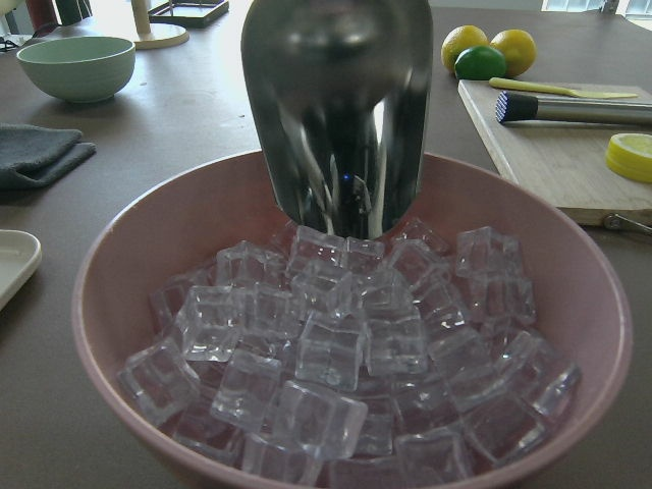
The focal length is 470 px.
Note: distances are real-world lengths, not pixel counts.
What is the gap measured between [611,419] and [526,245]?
9.8 cm

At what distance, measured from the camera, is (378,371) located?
193 millimetres

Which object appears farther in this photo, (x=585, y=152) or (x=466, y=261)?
(x=585, y=152)

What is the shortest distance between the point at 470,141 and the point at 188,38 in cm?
60.2

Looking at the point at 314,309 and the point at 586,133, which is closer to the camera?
the point at 314,309

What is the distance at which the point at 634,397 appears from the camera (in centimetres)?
24.8

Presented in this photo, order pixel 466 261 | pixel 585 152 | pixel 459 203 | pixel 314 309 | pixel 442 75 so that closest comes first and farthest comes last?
pixel 314 309 < pixel 466 261 < pixel 459 203 < pixel 585 152 < pixel 442 75

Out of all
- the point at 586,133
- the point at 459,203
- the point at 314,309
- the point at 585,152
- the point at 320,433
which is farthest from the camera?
the point at 586,133

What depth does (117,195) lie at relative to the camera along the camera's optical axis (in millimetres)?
407

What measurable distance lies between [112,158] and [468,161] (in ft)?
1.151

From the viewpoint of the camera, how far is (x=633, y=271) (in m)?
0.334

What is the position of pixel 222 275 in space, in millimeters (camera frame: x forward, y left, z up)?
(234, 51, -14)

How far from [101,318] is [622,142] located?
44.4 cm

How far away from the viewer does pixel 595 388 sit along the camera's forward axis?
0.519 feet

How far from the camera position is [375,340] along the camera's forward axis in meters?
0.204

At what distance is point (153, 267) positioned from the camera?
0.235 m

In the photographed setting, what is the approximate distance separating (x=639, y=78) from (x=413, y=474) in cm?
77.7

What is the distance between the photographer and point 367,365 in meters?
0.196

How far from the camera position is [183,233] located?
0.255 m

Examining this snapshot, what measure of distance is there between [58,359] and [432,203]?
23.0cm

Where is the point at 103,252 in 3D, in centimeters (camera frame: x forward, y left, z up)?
(20.2, 9.5, -0.2)

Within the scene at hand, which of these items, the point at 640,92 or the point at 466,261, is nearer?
the point at 466,261

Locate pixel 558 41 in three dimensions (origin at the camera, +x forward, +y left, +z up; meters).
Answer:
(0.894, -0.439, 0.390)
